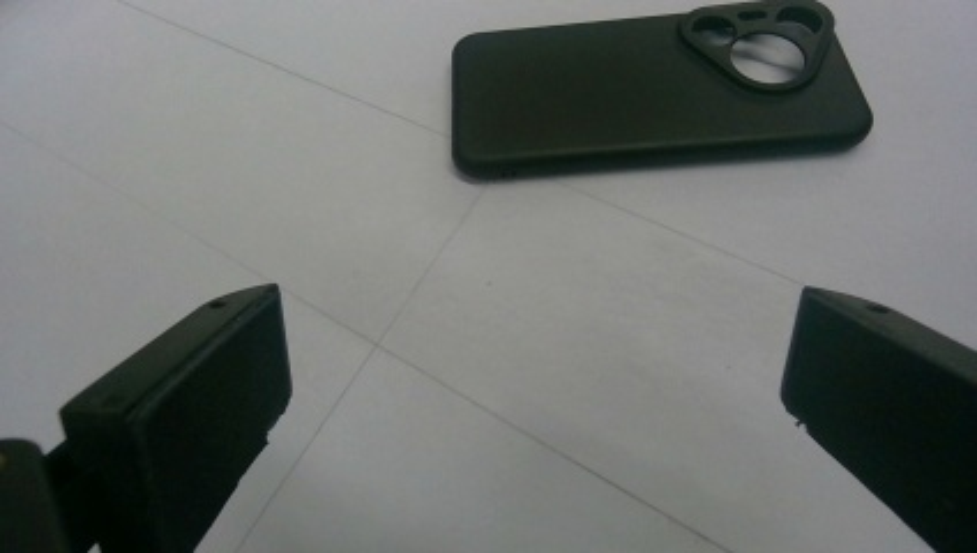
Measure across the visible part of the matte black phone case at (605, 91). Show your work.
Actual span ≈ 16.3 cm
Endpoints: (453, 104), (850, 71)
Span in the image = √((850 − 453)² + (104 − 71)²) = 398 px
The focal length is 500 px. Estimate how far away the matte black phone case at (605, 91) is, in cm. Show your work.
Distance from the camera = focal length × actual span ÷ span in the image = 500 × 16.3 ÷ 398 = 20.5 cm
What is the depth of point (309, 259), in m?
0.202
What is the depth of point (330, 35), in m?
0.255
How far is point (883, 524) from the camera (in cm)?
14.5
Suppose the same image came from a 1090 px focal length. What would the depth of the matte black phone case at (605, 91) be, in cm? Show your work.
Distance from the camera = focal length × actual span ÷ span in the image = 1090 × 16.3 ÷ 398 = 44.6 cm
